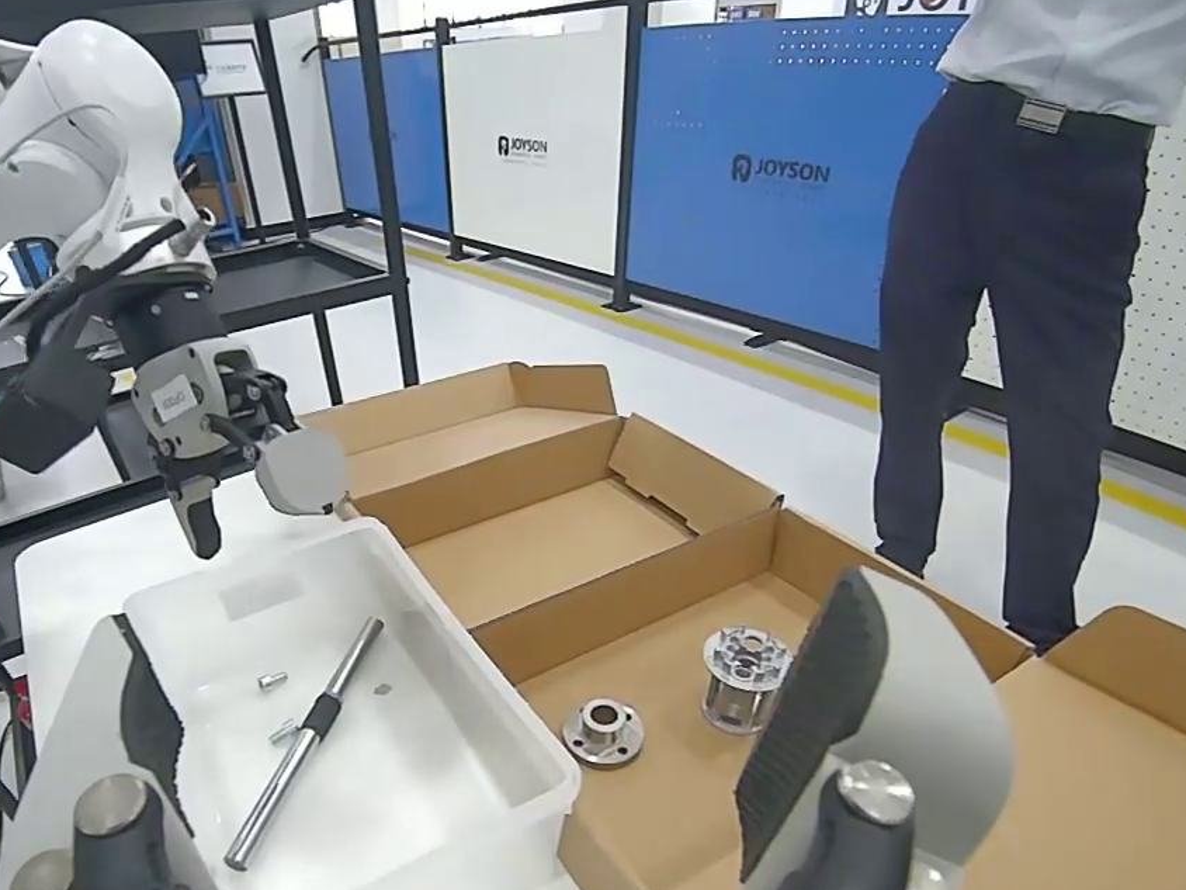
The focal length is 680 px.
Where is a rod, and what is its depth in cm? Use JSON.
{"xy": [321, 719], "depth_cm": 47.2}
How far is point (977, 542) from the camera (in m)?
1.53
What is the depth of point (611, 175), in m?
2.68
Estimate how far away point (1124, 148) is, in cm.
76.2
